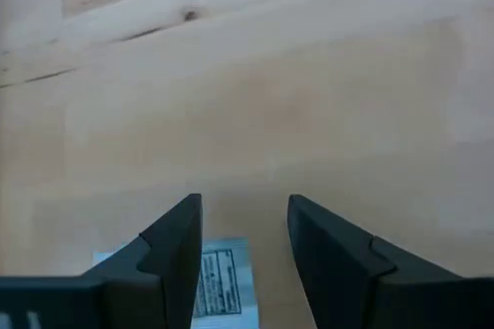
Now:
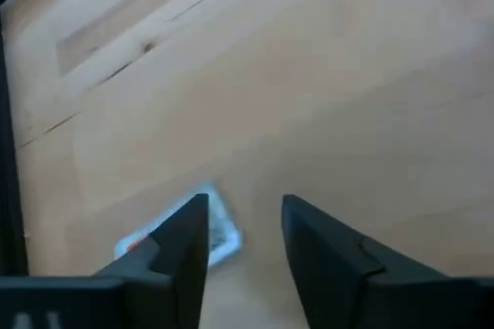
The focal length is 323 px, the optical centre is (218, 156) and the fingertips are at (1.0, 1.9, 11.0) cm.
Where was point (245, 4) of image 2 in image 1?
[324, 5]
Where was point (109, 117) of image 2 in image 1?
[119, 87]
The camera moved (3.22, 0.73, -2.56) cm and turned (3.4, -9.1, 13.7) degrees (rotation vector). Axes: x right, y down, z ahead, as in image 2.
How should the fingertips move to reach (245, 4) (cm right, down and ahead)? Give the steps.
Same point in image 1: (324, 5)
Lens distortion: small
Corrected for the turn = (324, 5) rotated by (-3.4, 9.1, -13.7) degrees = (341, -8)
Parallax in x = 341 - 245 = 96 px
Pixels from centre = 341 - 218 = 123 px
Depth = (focal length * move right - pixels from centre * move ahead) / parallax = (323 * 3.22 - 123 * (-2.56)) / 96 = (1040.06 - (-314.88)) / 96 = 1354.94 / 96 = 14.1 cm
Right of the camera = (x - centre x) * depth / focal length = (245 - 218) * 14.1 / 323 = 1.2 cm
Down from the camera = (y - centre y) * depth / focal length = (4 - 156) * 14.1 / 323 = -6.6 cm
From the fingertips = (right, down, depth) - fingertips = (1.2, -6.6, 14.1) - (1.0, 1.9, 11.0) = (0.2, -8.5, 3.1) cm
If I closed now, would that point be between the fingertips? no
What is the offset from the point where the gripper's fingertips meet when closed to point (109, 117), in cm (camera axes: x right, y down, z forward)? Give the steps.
Same point in image 1: (119, 87)
Lens distortion: small
Corrected for the turn = (119, 87) rotated by (-3.4, 9.1, -13.7) degrees = (163, 127)
Parallax in x = 163 - 109 = 54 px
Pixels from centre = 163 - 218 = -55 px
Depth = (focal length * move right - pixels from centre * move ahead) / parallax = (323 * 3.22 - (-55) * (-2.56)) / 54 = (1040.06 - 140.8) / 54 = 899.26 / 54 = 16.7 cm
Right of the camera = (x - centre x) * depth / focal length = (109 - 218) * 16.7 / 323 = -5.6 cm
Down from the camera = (y - centre y) * depth / focal length = (117 - 156) * 16.7 / 323 = -2.0 cm
From the fingertips = (right, down, depth) - fingertips = (-5.6, -2.0, 16.7) - (1.0, 1.9, 11.0) = (-6.6, -3.9, 5.7) cm
If I closed now, would that point be between the fingertips? no
